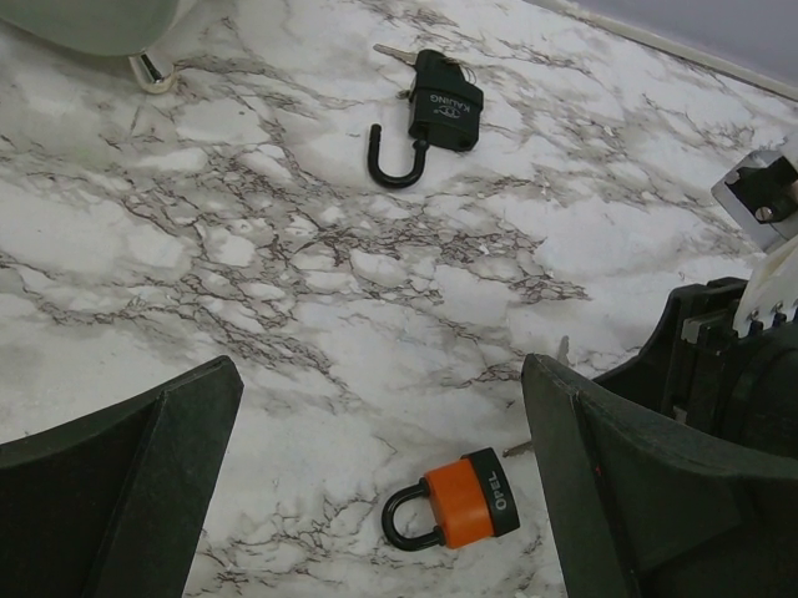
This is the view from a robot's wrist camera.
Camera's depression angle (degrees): 61
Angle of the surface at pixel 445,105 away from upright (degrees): 85
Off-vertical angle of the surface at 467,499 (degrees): 79
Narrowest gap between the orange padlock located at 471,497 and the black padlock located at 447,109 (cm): 18.4
